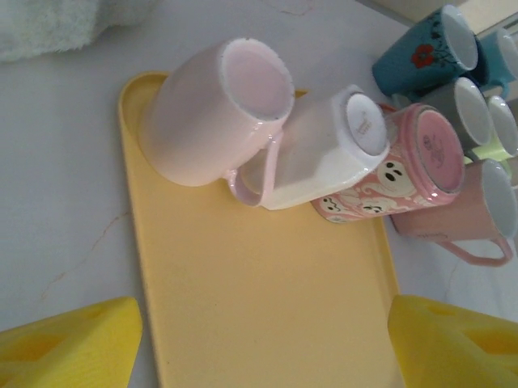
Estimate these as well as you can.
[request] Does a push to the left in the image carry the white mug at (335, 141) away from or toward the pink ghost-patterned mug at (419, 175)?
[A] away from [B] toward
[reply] A
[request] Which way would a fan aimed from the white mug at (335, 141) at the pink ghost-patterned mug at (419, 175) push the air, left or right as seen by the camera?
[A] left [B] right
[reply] B
